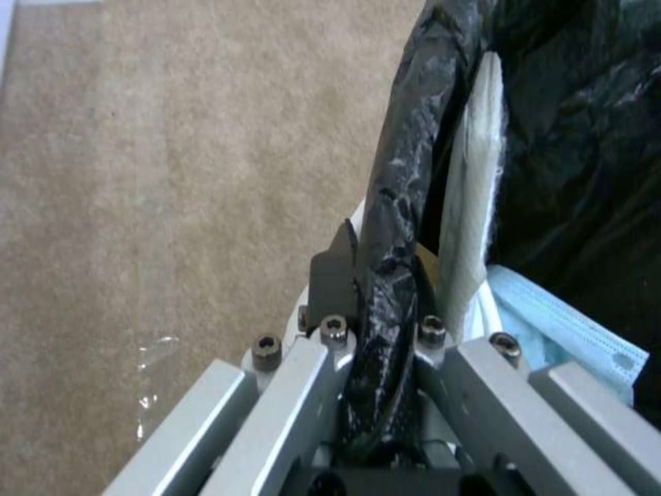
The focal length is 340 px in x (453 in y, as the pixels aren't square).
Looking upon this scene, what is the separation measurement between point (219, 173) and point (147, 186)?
11.2cm

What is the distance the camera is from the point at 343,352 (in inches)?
3.89

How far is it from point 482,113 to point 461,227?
34 millimetres

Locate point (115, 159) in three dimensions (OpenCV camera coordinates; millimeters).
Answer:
(-345, -106, 538)

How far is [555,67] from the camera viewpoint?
0.158 meters

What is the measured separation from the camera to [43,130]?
0.539 meters

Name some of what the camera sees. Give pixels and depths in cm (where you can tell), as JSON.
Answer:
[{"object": "blue face mask", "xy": [558, 331]}, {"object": "bin", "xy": [400, 207], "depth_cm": 11.0}]

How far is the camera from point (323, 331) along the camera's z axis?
100 millimetres

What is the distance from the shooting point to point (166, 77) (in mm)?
620

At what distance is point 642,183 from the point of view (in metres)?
0.167

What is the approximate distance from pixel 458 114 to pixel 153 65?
2.172ft

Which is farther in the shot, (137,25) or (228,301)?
(137,25)

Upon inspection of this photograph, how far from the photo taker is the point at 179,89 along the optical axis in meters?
0.613

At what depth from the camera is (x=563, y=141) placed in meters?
0.171

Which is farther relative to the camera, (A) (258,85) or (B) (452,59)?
(A) (258,85)

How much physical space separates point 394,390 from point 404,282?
0.025 meters

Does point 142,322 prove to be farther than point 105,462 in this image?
Yes

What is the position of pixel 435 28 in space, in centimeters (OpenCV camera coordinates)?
(4.1, -6.3, 12.9)
